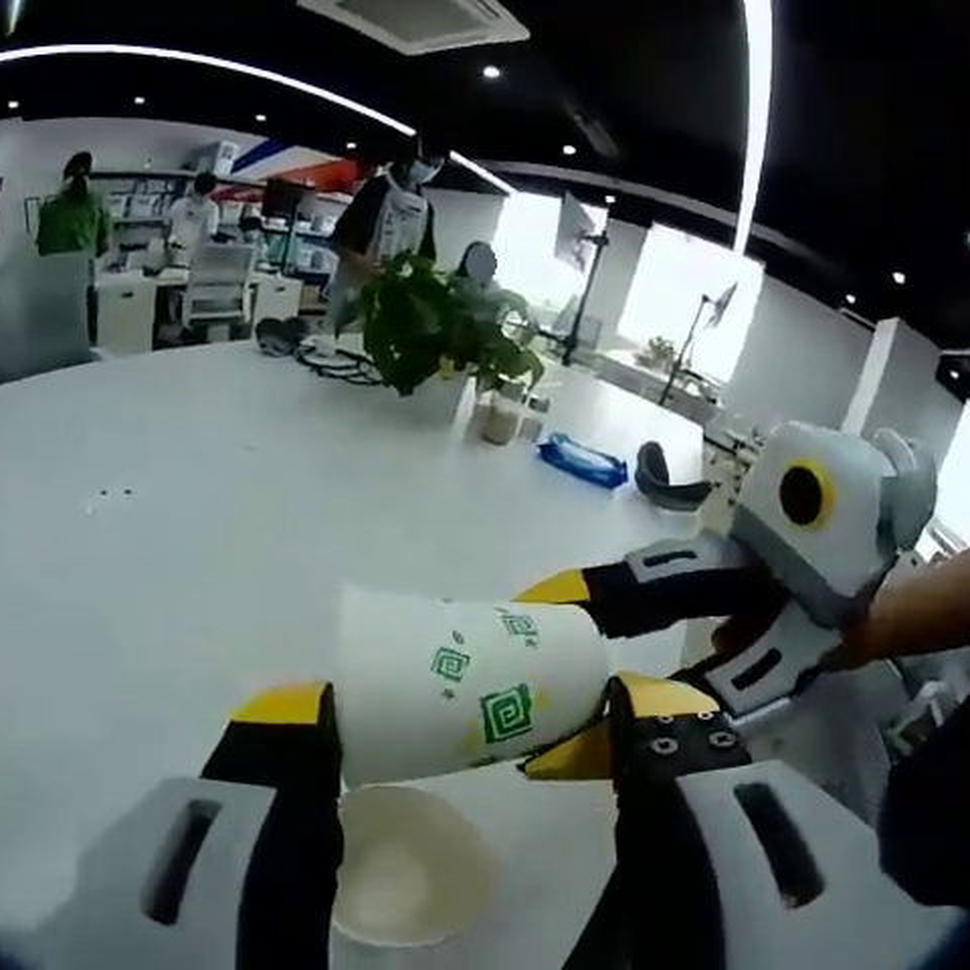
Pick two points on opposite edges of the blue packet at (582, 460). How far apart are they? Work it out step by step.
Real size ≈ 17.8 cm
Opposite edges: (542, 442), (626, 480)
Apparent size = √((626 - 542)² + (480 - 442)²) = 92 px
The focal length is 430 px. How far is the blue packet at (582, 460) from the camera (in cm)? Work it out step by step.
Distance = focal length · real size / apparent size = 430 · 17.8 / 92 = 83.2 cm
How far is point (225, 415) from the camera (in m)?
0.619
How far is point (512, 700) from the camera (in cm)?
10.5
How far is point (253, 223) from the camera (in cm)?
378.9
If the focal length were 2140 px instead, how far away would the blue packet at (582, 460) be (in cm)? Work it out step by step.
Distance = focal length · real size / apparent size = 2140 · 17.8 / 92 = 414.0 cm
